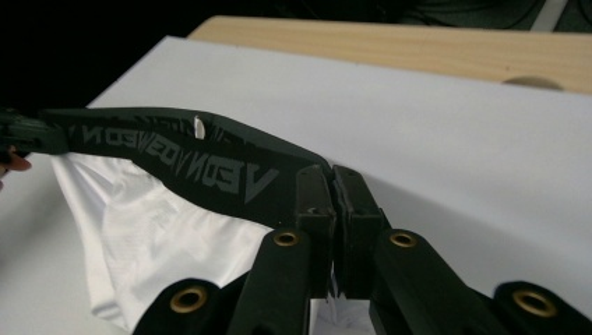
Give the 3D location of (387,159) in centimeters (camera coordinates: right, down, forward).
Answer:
(7.0, -0.6, 23.1)

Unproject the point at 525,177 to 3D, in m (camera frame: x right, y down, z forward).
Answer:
(0.144, 0.007, 0.189)

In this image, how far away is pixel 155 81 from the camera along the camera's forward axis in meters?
0.463

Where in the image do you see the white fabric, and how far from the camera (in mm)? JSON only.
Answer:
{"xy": [138, 231], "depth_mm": 225}

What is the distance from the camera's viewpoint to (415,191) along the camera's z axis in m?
0.208

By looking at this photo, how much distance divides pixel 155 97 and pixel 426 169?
380mm

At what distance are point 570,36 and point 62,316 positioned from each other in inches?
19.84

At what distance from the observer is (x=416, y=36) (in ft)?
1.115

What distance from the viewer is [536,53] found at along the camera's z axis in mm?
270

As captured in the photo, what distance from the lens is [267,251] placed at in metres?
0.065

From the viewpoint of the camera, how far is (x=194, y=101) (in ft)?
1.263

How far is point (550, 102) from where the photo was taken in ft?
0.701

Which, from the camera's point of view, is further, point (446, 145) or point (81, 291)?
point (81, 291)

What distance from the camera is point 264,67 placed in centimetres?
37.3

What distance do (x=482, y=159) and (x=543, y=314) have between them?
178 millimetres

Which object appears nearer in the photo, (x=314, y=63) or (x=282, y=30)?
(x=314, y=63)

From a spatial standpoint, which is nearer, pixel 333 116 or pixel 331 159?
pixel 331 159

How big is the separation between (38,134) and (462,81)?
1.194 ft
